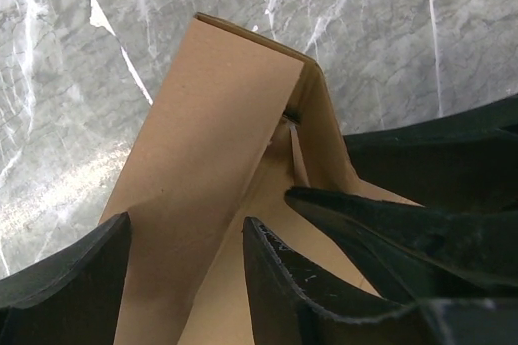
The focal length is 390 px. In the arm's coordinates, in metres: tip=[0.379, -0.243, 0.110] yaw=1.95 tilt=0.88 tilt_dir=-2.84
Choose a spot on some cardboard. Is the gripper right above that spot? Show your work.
Cardboard: pixel (215, 159)
Where the gripper would land: (185, 222)
Error right in the image ≈ 0.011 m
Error up in the image ≈ 0.025 m
Image right, in the arm's axes = (cos(yaw), sin(yaw)) = (cos(1.95), sin(1.95)) = (-0.370, 0.929)
Image up, in the arm's axes = (-sin(yaw), cos(yaw)) = (-0.929, -0.370)
Move = error right × image right + error up × image up = 0.011 × (-0.370, 0.929) + 0.025 × (-0.929, -0.370) = (-0.027, 0.001) m
Target = tip + move = (0.379, -0.243) + (-0.027, 0.001) = (0.352, -0.242) m
Length of the move = √((-0.027)² + 0.001²) = 0.027 m
Lined up (within 0.02 m)? 0.027 ≥ 0.02, so no
